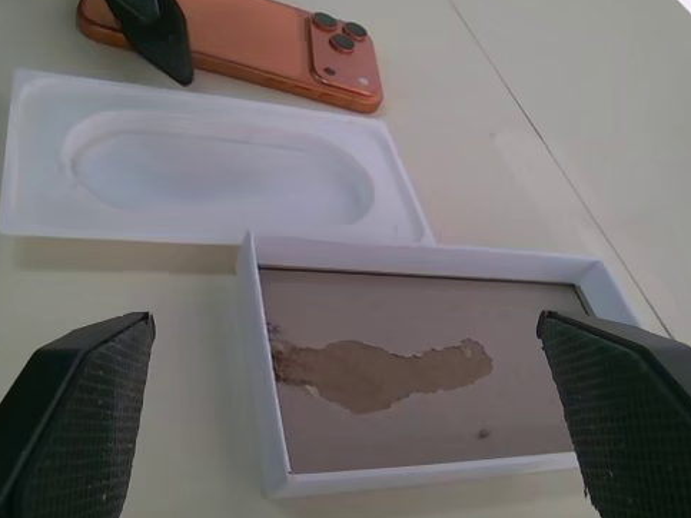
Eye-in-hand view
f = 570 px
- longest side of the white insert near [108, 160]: 18.5 centimetres
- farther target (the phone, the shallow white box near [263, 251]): The phone
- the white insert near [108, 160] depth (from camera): 24.0 centimetres
